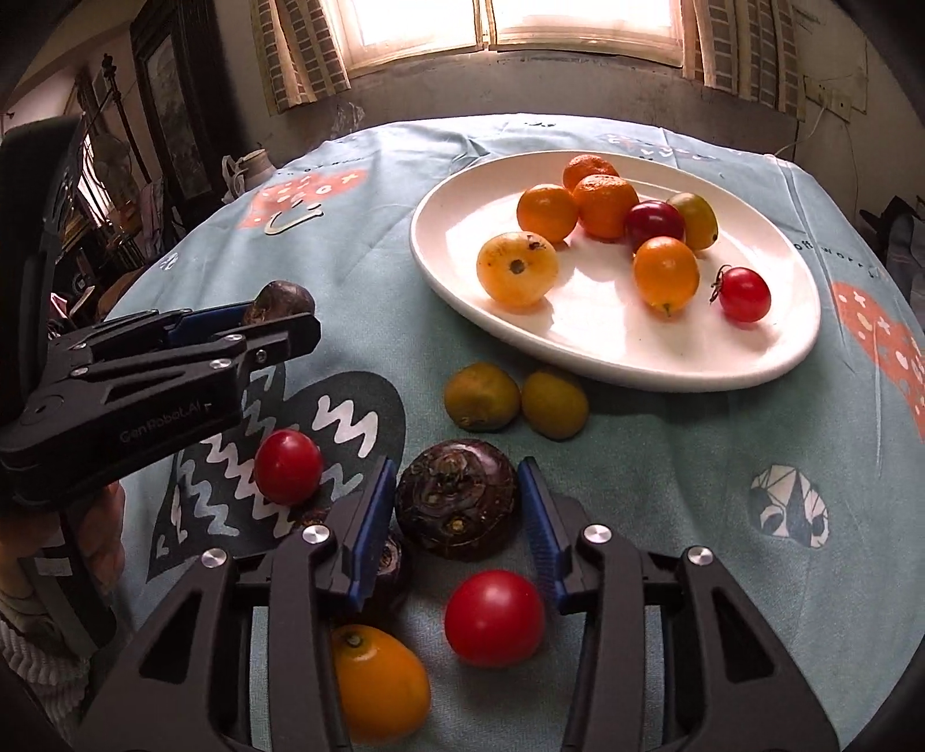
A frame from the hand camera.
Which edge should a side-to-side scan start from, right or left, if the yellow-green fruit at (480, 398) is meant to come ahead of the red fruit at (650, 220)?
left
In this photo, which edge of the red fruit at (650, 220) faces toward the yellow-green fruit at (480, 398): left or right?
left
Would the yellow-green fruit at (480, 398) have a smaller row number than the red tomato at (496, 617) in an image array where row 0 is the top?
yes
